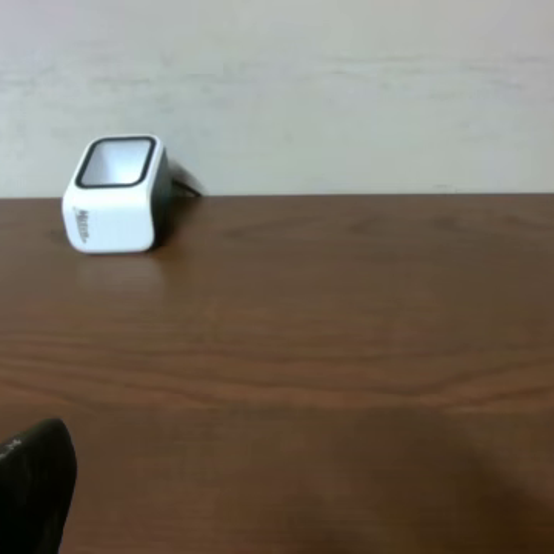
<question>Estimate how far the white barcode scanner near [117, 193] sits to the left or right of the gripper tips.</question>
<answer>Estimate: 7.6 inches to the left.</answer>
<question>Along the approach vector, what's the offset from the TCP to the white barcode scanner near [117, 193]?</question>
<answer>Something like 15.4 inches.</answer>
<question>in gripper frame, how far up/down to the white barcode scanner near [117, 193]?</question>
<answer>It's 2.2 inches down.</answer>
